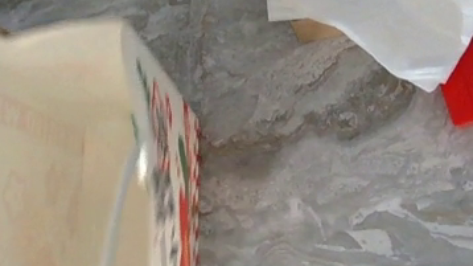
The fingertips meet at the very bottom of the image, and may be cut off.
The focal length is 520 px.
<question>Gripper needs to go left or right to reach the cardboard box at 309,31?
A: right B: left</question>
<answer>A</answer>
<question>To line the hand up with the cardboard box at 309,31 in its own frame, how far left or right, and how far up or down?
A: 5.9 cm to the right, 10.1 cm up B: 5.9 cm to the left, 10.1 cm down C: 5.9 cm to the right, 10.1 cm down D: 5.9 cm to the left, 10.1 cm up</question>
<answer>C</answer>
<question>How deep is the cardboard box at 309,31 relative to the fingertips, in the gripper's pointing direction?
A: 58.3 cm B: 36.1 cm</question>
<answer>B</answer>
